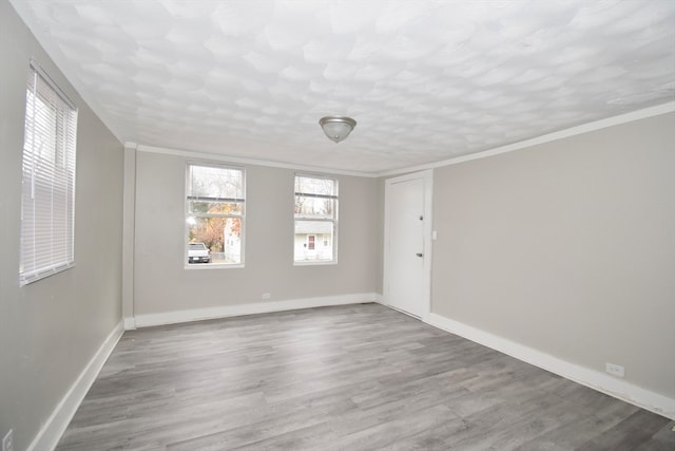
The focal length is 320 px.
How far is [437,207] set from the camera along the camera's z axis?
184 inches

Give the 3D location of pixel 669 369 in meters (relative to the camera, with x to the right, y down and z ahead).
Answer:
(2.57, 1.11, 2.47)

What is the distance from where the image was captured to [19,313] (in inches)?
61.6

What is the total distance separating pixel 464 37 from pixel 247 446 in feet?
8.90

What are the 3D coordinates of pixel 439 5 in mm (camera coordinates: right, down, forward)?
(461, -993, 1446)

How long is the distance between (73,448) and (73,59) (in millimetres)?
2405

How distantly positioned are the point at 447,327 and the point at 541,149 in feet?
8.30

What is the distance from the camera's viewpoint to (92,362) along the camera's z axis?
9.09 feet

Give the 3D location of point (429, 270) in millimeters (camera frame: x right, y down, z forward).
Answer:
(1371, 674, 4746)

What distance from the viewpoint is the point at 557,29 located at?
159 centimetres

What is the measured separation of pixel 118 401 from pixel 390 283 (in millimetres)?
4092

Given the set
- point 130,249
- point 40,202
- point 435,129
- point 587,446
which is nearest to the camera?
point 40,202

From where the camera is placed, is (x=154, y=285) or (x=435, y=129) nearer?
(x=435, y=129)

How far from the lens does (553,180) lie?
3266mm

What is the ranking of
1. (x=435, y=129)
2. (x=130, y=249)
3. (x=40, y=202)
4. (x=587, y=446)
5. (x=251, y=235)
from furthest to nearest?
1. (x=251, y=235)
2. (x=130, y=249)
3. (x=435, y=129)
4. (x=587, y=446)
5. (x=40, y=202)

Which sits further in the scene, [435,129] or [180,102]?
[435,129]

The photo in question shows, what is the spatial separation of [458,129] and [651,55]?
1.50 metres

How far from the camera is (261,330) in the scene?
422cm

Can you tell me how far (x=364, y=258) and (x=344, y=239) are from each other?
562 millimetres

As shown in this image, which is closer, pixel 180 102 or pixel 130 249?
pixel 180 102

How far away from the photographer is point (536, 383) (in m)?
2.93

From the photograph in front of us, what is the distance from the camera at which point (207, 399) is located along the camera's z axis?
2555mm

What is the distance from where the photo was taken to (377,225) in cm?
601
